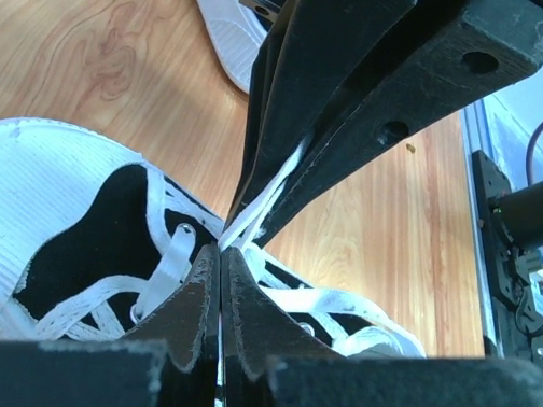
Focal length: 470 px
Query: Suppose the image were accidentally flipped horizontally. Would the shoe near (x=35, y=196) then show up to the left or right of the metal cylinder near (x=530, y=209)?
Result: Right.
Query: Interpolating halfway from the metal cylinder near (x=530, y=209) toward the shoe, is the new point to the left or right of where you started?
Result: Left.
